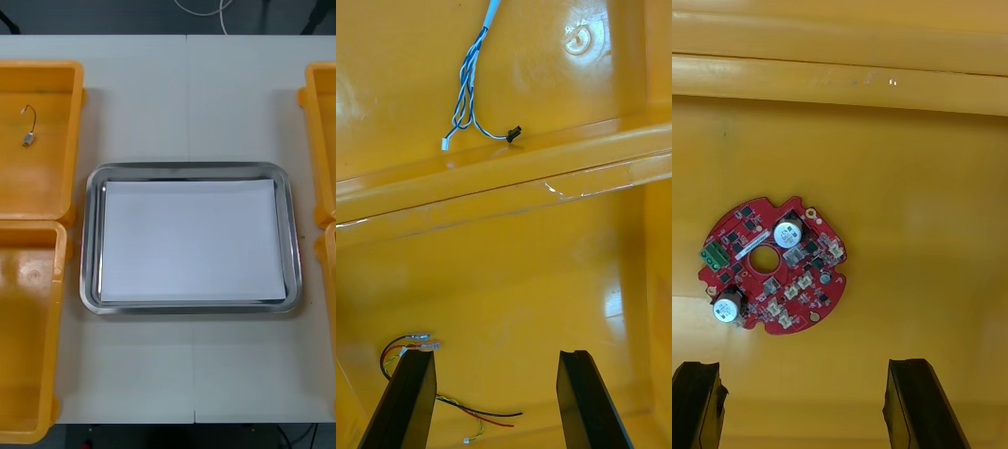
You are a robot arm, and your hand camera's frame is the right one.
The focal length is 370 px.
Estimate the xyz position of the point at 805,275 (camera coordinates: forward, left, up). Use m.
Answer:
(0.234, 0.022, -0.032)

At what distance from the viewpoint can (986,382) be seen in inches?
12.04

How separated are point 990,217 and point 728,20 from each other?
0.638 ft

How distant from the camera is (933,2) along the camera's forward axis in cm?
19.2

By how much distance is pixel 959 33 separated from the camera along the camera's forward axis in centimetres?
14.3

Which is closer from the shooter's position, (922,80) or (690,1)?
(922,80)

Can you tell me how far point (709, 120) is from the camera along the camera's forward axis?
0.671ft

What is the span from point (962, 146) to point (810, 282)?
0.405 feet

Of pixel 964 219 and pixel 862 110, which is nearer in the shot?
pixel 862 110

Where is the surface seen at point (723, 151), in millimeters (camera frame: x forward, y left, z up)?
(212, 69, 43)

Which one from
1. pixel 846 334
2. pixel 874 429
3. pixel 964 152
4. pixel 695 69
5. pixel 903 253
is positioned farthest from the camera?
pixel 874 429

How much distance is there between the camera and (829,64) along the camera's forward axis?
141 mm

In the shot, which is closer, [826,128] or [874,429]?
[826,128]

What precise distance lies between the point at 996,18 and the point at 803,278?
0.18 metres

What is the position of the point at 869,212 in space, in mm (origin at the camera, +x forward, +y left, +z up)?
(237, -18, 8)

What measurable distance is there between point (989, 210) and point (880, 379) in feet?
0.50

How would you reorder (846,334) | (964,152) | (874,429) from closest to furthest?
(964,152), (846,334), (874,429)

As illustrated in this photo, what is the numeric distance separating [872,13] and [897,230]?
5.07 inches

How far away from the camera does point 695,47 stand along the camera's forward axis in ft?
0.44

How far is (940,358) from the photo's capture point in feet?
0.96

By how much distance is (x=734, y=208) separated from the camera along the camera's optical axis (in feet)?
0.74

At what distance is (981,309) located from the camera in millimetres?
278

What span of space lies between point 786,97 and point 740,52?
0.03 meters
